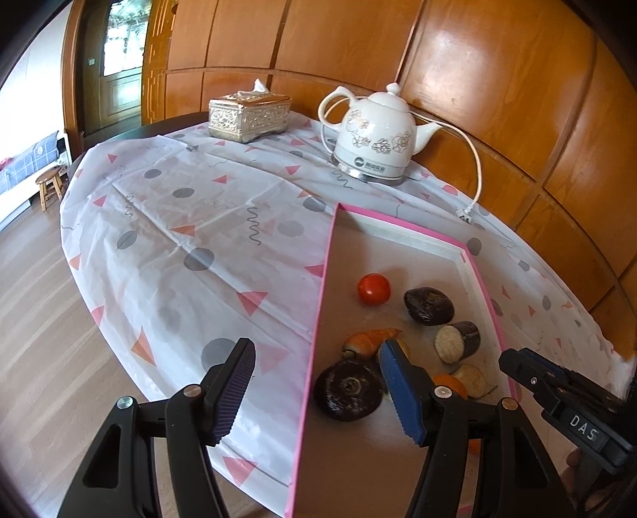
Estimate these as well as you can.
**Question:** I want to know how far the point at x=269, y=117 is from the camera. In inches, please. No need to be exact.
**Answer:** 18 inches

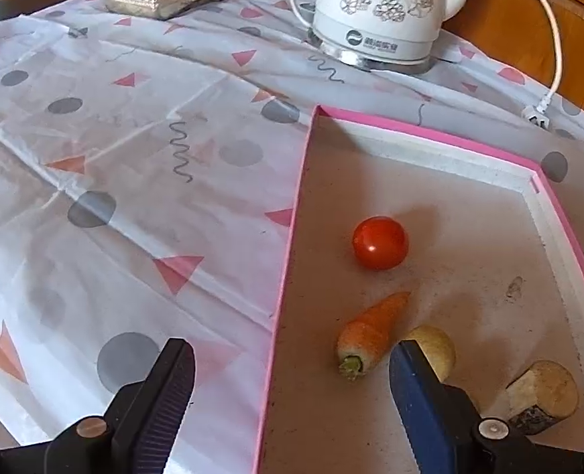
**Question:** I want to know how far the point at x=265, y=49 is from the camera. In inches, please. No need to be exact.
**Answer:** 16 inches

